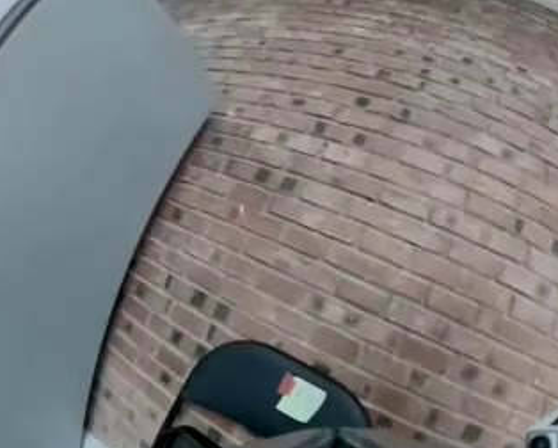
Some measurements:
Which of these two is further from the camera: point (304,223), point (370,365)?
Point (304,223).
does point (493,262) exceed 20 cm in distance from the camera
(Y/N)
Y.
Find the depth of point (534,201).
47.0 cm.
Give the 3D distance separating point (534,201) and point (231,84).
92.1 cm.
How much distance separates the camera from point (231,84)?
88.2 cm.
i need the depth for point (299,315)
55.9 cm.
Using depth, how far is point (493,262) from point (370,365)?
35.1 cm.
